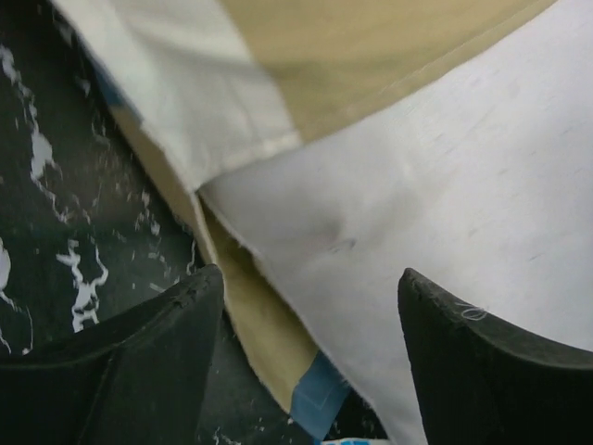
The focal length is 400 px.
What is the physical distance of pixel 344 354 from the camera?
0.773 ft

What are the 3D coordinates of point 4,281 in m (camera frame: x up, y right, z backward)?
(-0.037, -0.183, -0.257)

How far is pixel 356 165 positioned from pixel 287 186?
0.033 m

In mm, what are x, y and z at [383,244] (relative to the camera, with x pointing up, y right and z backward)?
(-10, 40, -184)

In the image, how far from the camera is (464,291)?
19.0 cm

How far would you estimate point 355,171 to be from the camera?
17.2cm

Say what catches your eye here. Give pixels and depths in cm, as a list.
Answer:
- pillow (504,185): 18.3 cm
- pillowcase (346,56): 15.4 cm

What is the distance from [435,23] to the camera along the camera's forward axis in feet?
0.512

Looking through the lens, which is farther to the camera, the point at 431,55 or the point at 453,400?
the point at 431,55

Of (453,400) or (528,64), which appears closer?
(453,400)

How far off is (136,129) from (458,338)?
0.242 metres

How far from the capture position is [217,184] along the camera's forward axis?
20.3 centimetres

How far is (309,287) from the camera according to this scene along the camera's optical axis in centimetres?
21.8

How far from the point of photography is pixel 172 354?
100 millimetres

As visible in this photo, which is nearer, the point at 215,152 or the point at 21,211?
the point at 215,152

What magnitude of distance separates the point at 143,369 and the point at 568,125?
214 millimetres

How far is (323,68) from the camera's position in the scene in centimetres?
15.6

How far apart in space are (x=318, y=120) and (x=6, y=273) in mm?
225
